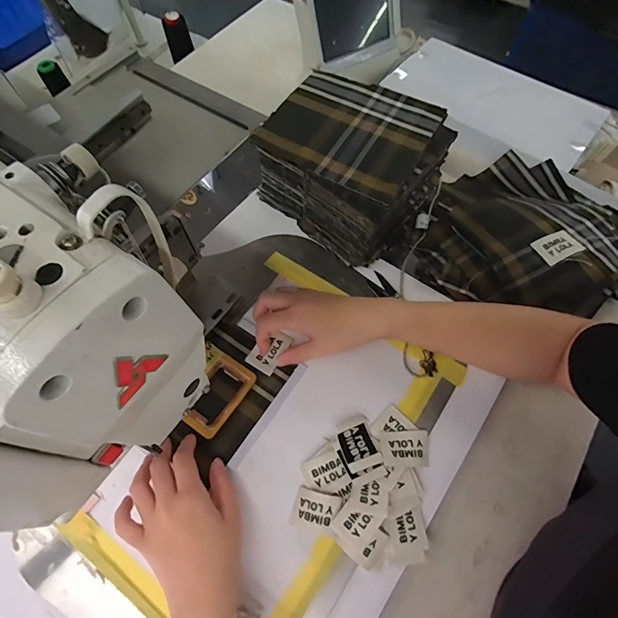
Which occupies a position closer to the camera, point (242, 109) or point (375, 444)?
point (375, 444)

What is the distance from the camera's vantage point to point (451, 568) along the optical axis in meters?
0.368

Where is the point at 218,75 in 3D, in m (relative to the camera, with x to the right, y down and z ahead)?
(-0.164, -0.425, 0.716)

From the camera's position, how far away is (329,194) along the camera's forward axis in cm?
40.9

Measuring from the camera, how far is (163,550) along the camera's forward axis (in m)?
0.317

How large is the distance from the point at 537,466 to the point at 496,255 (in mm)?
232

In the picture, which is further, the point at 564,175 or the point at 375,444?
the point at 564,175

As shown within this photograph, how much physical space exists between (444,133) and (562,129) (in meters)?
0.312

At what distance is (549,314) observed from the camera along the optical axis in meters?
0.405

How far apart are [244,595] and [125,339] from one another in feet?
0.888

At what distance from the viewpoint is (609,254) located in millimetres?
448

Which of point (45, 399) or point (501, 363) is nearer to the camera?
point (45, 399)

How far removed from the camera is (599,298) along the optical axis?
1.454 feet

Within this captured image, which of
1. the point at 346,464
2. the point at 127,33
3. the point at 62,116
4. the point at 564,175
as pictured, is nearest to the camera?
the point at 346,464

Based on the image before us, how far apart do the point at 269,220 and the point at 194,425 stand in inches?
10.50

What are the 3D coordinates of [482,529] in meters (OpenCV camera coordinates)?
(0.167, 0.213, 0.379)

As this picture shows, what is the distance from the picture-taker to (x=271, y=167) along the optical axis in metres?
0.459

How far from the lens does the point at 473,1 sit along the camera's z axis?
84.25 inches

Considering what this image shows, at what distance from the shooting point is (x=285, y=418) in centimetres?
40.4

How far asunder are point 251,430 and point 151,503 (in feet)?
0.358

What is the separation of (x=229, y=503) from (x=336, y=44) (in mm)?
619

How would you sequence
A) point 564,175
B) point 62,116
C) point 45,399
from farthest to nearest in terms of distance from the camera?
point 62,116, point 564,175, point 45,399

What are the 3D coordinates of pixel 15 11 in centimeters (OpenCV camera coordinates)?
(-97.0, -98.5, 130.2)
